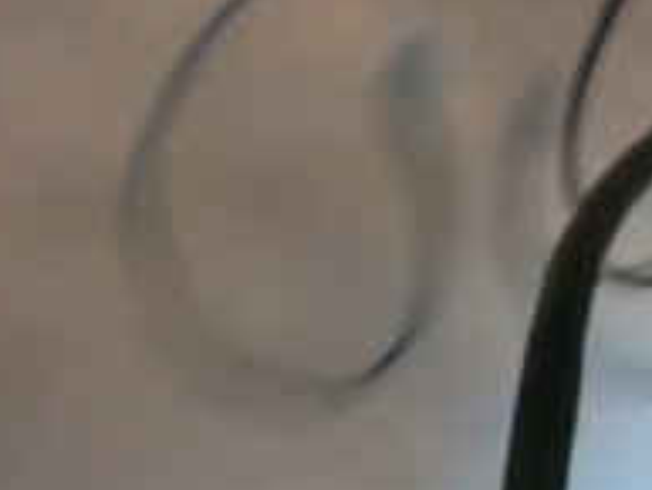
straight-line distance the surface at x=511, y=157 to the surface at x=586, y=65	53 millimetres
the surface at x=586, y=65 depth from viewpoint	479 millimetres
the surface at x=552, y=211 depth estimate	472 millimetres
depth to the surface at x=511, y=157	478 millimetres
